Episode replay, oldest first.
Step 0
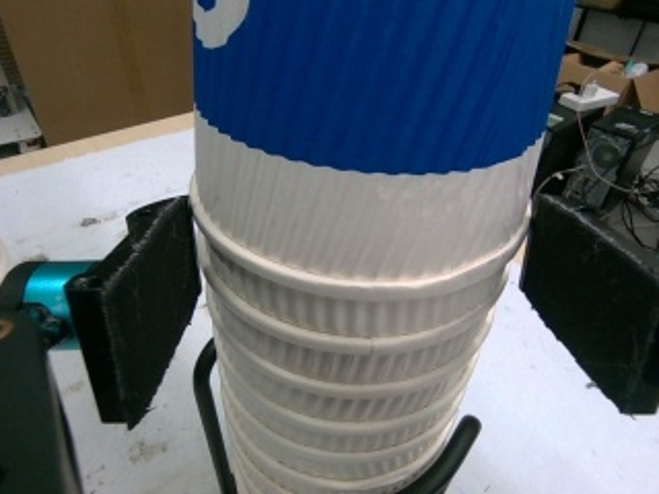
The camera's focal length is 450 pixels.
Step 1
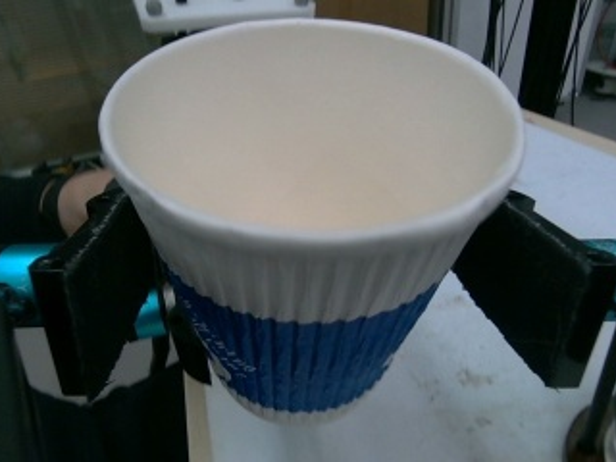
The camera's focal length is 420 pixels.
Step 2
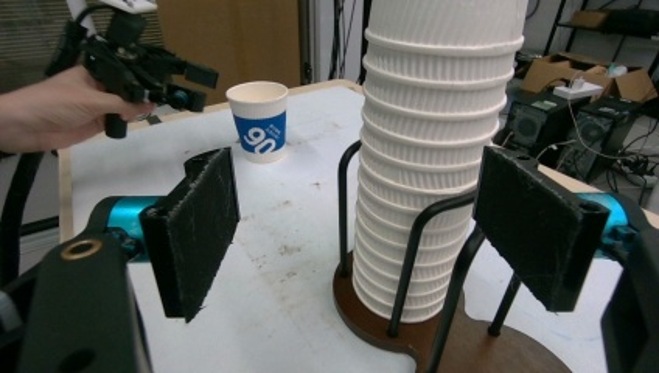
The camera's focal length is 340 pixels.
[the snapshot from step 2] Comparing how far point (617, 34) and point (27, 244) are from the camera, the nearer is point (27, 244).
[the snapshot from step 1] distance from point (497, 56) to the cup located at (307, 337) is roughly 143.8 cm
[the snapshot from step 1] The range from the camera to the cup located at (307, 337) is 7.3 cm.
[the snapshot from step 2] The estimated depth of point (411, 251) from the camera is 19.4 cm.
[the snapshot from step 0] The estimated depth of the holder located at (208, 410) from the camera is 17.2 cm.
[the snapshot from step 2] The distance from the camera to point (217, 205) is 9.5 cm.
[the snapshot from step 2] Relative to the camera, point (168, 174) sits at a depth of 44.0 cm.
